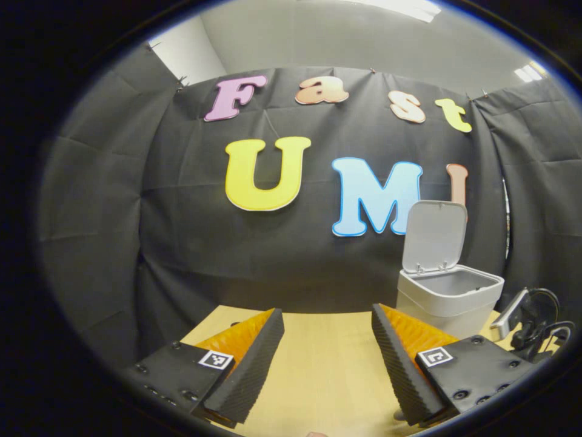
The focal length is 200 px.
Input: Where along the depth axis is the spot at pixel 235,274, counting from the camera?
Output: 75.0 cm
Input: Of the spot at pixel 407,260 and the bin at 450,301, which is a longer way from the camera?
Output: the spot at pixel 407,260
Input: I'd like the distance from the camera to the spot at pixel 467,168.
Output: 71.0 cm
